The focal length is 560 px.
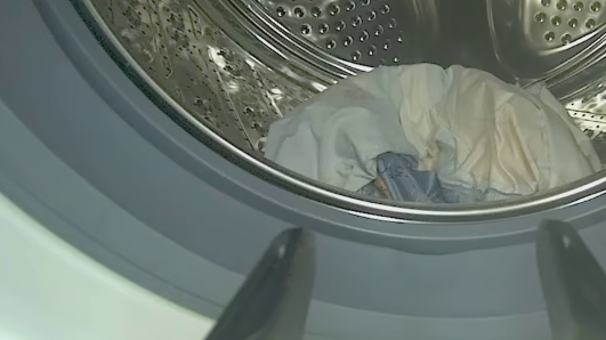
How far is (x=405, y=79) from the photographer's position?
1.358 feet

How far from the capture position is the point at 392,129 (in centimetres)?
39.1

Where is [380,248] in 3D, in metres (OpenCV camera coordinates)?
(0.033, 0.033, 0.238)

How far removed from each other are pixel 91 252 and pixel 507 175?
231 mm

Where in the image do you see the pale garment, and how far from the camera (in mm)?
[452,128], 381 mm

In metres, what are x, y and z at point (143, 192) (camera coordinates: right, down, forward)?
(-0.052, 0.007, 0.210)

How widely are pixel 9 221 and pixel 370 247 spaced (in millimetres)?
125

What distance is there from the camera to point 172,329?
0.229m

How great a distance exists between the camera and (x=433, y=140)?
1.271 ft

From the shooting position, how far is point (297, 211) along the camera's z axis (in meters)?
0.253

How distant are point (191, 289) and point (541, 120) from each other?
0.236 m

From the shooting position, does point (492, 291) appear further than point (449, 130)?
No

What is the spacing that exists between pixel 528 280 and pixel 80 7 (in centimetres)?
19.4

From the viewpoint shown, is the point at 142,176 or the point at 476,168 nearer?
the point at 142,176

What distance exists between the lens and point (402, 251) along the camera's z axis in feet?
0.772

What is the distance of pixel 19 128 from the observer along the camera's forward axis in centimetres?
18.1

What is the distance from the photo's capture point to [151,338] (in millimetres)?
233
